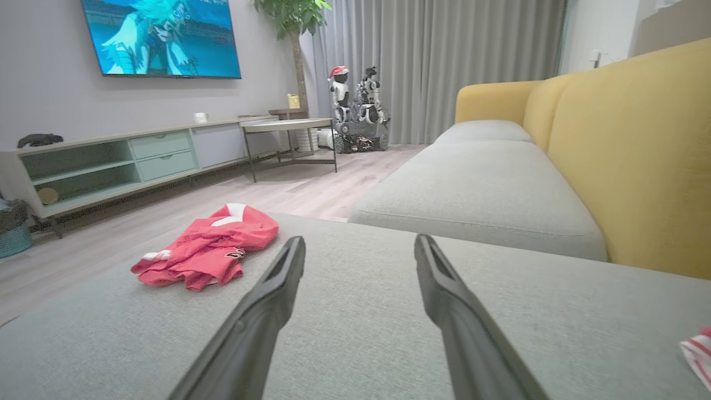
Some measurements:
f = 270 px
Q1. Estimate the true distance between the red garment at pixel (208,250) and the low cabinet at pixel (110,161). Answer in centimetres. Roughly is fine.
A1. 202 centimetres.

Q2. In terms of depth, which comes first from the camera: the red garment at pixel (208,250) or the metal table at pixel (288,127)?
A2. The red garment.

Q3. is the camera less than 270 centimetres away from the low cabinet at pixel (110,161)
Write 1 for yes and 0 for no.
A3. 1

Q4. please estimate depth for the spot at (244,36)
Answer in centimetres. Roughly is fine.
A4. 275 centimetres.

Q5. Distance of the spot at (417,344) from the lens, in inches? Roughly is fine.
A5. 9 inches.

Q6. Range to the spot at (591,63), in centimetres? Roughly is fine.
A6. 176 centimetres.

